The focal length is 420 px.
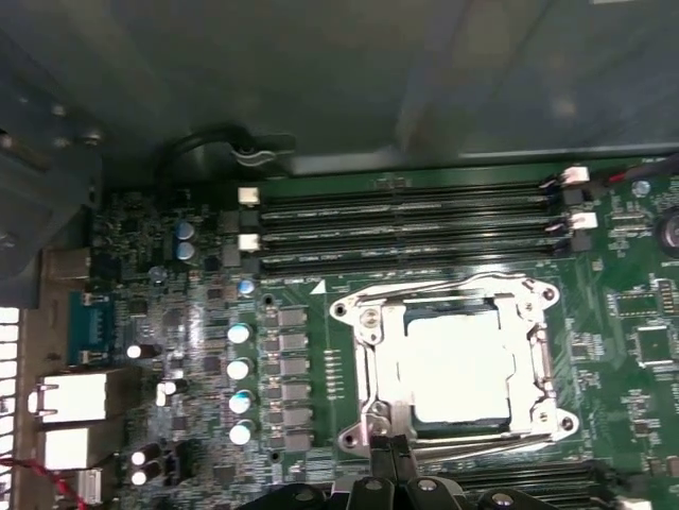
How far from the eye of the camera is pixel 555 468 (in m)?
0.176

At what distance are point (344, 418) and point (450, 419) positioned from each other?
4.5 cm

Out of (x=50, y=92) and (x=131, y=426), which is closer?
(x=50, y=92)

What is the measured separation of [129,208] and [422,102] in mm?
140

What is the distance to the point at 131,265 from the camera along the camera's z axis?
0.627 feet

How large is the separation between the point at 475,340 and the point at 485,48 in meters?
0.113

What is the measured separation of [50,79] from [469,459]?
7.87 inches

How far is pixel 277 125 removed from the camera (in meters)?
0.159

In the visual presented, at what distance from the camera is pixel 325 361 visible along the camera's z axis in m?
0.184

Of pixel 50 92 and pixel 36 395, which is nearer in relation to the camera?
pixel 50 92

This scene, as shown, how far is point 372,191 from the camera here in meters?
0.195

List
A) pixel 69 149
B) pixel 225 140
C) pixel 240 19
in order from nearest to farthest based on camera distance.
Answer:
pixel 240 19, pixel 69 149, pixel 225 140

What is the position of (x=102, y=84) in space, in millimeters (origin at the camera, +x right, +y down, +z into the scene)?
(-69, -51, 121)

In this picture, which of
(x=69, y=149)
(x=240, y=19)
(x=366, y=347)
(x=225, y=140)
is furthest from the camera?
(x=366, y=347)

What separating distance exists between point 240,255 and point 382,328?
0.070m

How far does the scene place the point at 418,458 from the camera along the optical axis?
0.575 feet

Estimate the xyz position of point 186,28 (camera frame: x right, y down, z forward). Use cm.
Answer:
(-3.9, -5.8, 10.5)

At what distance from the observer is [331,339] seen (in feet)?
0.609

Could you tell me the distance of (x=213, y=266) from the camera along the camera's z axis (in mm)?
191

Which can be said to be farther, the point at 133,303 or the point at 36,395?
the point at 133,303

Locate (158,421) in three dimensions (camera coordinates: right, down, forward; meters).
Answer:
(-0.078, 0.069, 0.180)

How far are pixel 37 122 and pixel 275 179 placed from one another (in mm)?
96

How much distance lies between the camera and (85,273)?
165 mm
